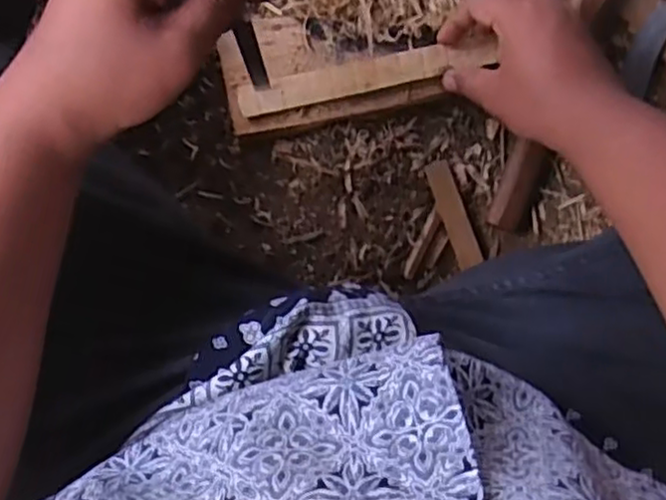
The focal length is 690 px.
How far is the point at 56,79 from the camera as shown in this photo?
29.2cm

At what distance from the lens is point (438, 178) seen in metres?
0.537

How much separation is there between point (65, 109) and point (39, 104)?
1.0 centimetres

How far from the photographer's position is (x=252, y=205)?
0.535m

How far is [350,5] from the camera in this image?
53.3 cm

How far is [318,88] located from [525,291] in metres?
0.217

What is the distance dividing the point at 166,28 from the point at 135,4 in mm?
16

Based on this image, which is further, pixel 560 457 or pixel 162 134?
pixel 162 134

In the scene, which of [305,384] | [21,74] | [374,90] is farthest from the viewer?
[374,90]

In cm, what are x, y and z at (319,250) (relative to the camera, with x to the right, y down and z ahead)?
(-1.1, 0.0, 53.7)

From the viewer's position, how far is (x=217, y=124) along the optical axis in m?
0.534

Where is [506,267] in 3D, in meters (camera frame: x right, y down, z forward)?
(0.108, 0.011, 0.429)

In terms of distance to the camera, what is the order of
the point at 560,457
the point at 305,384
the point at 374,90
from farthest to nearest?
the point at 374,90, the point at 305,384, the point at 560,457

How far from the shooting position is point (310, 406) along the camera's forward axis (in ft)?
0.836

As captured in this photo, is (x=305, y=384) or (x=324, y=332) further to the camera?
(x=324, y=332)

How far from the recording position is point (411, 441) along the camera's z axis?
0.234 m

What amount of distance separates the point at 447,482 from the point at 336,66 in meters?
0.361

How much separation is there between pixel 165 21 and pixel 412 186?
11.10 inches

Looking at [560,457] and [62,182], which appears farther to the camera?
[62,182]

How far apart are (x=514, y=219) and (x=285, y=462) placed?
345mm

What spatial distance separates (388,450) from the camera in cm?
23.2

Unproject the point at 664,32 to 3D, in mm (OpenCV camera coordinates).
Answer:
(267, -175, 552)

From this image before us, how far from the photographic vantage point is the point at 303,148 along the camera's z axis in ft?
1.768
